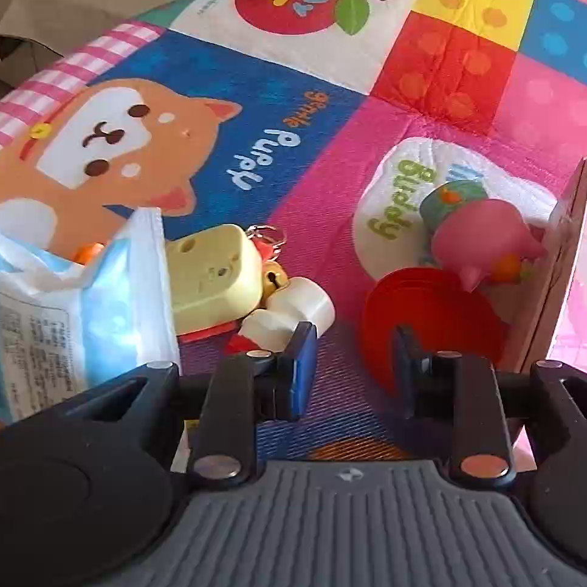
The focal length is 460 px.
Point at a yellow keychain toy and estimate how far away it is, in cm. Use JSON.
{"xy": [215, 280], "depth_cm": 16.9}
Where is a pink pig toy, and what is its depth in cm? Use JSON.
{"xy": [479, 250], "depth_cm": 20.9}
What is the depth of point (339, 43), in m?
0.358
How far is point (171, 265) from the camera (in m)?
0.178
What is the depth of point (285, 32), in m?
0.363
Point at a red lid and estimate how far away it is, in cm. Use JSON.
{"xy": [431, 319], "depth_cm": 19.4}
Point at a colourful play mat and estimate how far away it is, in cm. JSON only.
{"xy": [285, 143], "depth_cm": 29.1}
